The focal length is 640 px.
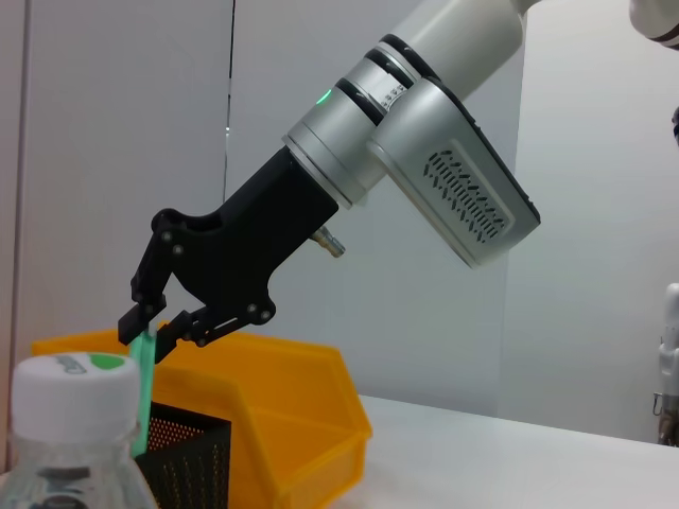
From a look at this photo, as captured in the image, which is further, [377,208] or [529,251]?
[529,251]

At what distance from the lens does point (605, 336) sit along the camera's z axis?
240.9 centimetres

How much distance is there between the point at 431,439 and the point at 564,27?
223.6 centimetres

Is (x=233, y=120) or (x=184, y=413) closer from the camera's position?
(x=184, y=413)

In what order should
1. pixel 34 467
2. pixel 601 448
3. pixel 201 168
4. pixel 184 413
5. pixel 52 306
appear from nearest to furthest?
1. pixel 34 467
2. pixel 184 413
3. pixel 52 306
4. pixel 601 448
5. pixel 201 168

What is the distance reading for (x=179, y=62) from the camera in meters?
0.760

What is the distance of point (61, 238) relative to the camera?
58.9 cm

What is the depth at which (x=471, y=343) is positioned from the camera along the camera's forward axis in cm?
83.1

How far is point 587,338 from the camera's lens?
2.432 meters

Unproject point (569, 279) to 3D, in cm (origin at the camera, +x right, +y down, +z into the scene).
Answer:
(89.3, 8.5, 245.6)

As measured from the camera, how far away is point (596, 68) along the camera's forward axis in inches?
96.09

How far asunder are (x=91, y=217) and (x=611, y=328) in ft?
7.205

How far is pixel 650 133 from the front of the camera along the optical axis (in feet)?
7.785

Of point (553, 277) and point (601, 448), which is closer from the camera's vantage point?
point (601, 448)

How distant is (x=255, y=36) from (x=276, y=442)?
58.7cm

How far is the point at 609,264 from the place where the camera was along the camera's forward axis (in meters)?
2.409

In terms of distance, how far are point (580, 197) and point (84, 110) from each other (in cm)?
218.3

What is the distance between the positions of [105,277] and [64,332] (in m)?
0.076

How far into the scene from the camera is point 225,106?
887mm

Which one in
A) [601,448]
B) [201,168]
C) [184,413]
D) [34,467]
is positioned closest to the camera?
[34,467]

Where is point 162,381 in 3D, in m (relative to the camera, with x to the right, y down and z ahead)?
(-0.109, 0.080, 0.418)

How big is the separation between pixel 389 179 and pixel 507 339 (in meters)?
1.842

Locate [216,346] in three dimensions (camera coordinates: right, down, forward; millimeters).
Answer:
(-98, 76, 550)
